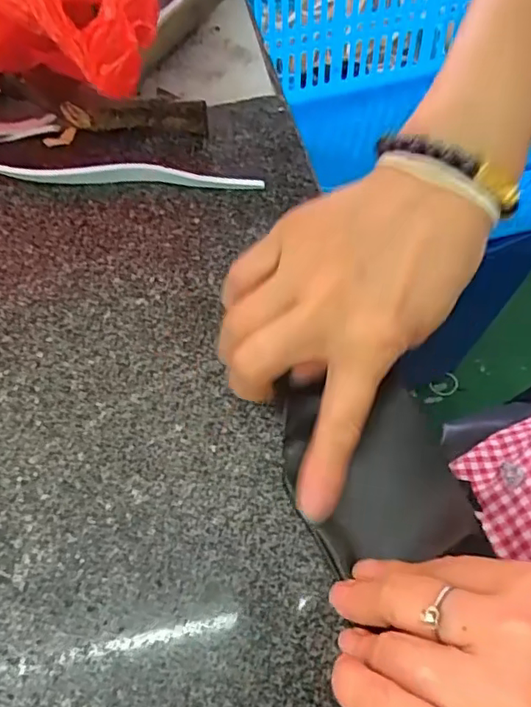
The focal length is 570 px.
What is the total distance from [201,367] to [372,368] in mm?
94

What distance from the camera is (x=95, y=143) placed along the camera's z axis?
1.227ft

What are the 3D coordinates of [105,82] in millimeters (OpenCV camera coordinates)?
(-73, -123, 266)

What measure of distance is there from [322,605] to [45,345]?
19.1cm

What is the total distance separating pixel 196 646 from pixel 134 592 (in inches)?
1.37

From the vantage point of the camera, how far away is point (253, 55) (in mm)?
423

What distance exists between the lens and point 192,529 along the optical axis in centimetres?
24.8

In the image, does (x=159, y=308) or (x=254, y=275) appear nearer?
(x=254, y=275)

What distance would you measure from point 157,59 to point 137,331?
224 millimetres

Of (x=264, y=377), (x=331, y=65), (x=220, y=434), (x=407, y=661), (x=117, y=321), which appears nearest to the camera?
(x=407, y=661)

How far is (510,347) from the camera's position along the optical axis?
1188mm

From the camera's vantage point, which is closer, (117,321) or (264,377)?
(264,377)

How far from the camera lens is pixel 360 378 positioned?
236 millimetres

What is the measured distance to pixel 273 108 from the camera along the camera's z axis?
1.282 ft

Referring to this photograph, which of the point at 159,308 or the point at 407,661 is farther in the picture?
the point at 159,308

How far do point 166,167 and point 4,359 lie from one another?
0.15 m

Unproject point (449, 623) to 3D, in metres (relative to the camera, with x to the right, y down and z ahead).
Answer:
(0.055, 0.081, 0.166)

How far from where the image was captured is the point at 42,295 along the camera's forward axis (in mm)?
314

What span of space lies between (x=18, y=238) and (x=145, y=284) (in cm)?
8.6

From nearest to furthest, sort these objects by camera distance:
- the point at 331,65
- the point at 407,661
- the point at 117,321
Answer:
the point at 407,661 → the point at 117,321 → the point at 331,65

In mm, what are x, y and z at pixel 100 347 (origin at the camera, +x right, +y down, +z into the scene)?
(-87, -3, 296)

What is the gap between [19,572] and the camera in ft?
0.78

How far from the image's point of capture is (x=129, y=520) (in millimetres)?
250
